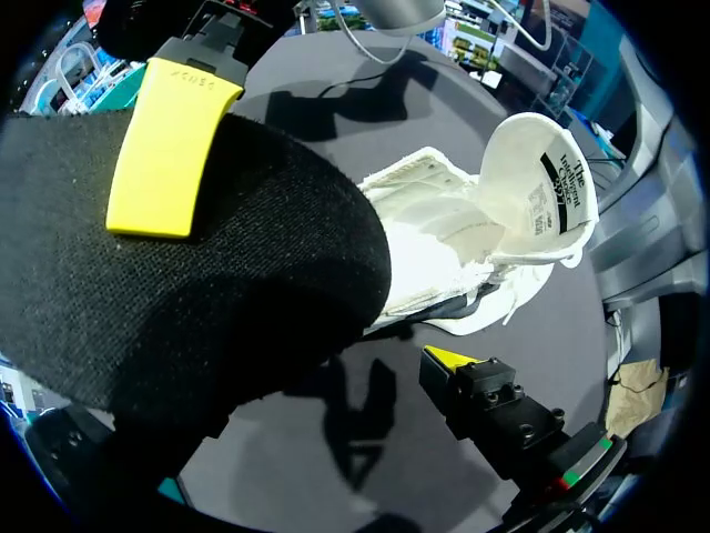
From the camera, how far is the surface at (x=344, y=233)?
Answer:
Around 8.1 centimetres
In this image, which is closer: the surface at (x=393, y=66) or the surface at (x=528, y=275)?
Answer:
The surface at (x=528, y=275)
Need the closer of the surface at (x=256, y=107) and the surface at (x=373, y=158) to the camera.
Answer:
The surface at (x=373, y=158)
